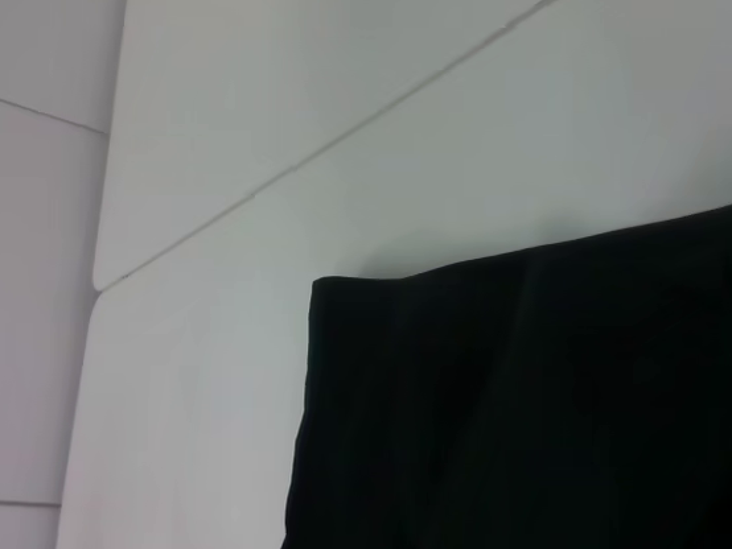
Quick one: depth of the spot at [636, 112]? Roughly is fine. 31 cm
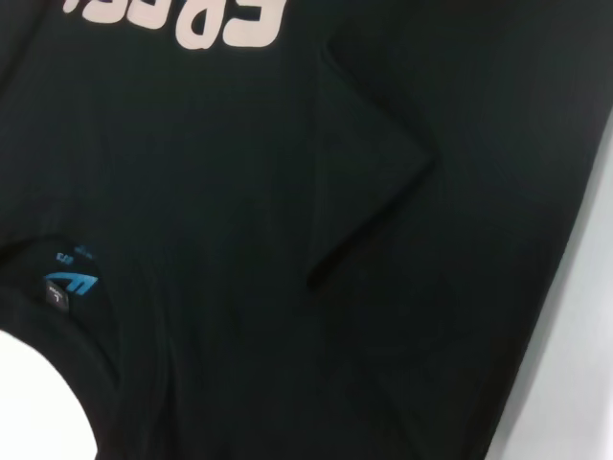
Quick one: depth of the spot at [431, 354]? Roughly is fine. 21 cm
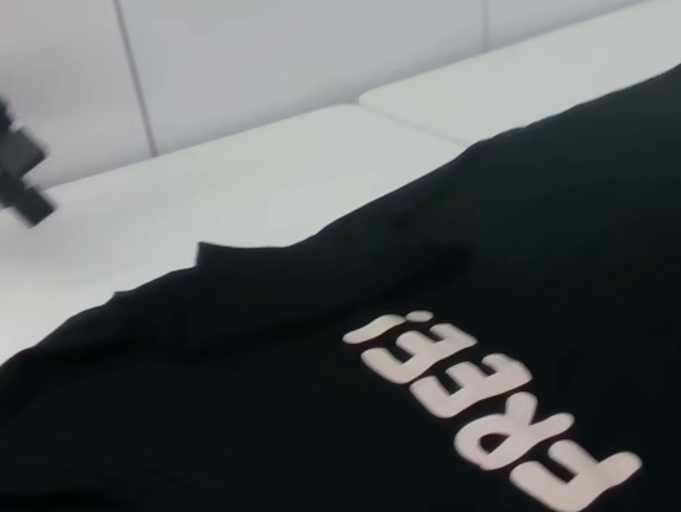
Quick one: depth of the spot at [490, 77]? Roughly is fine. 87 cm
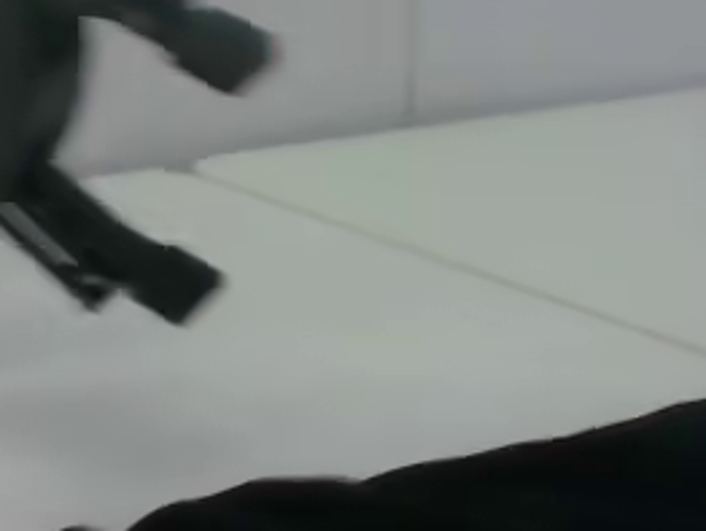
Quick one: depth of the spot at [634, 184]? Roughly is fine. 88 cm
